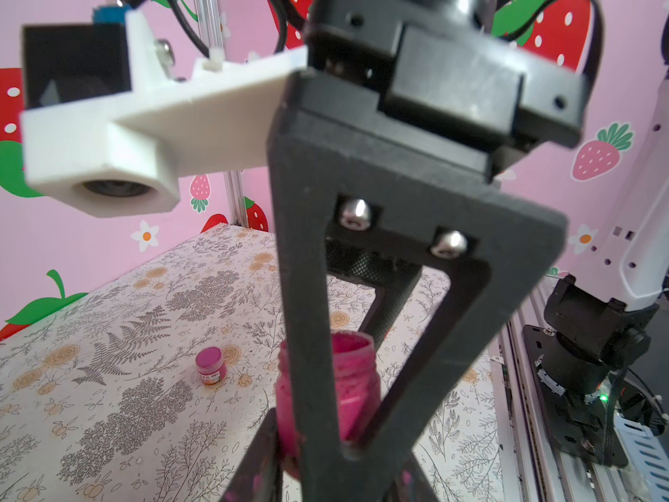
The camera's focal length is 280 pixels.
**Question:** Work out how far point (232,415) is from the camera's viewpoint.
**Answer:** Point (232,415) sits about 328 mm away.

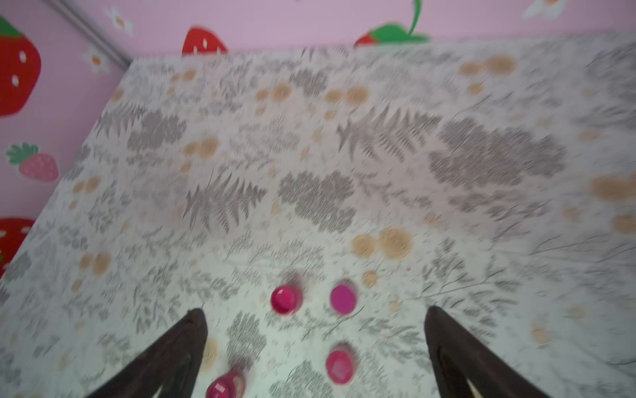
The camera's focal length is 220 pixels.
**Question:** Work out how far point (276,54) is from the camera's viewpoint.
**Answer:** Point (276,54) sits about 468 mm away.

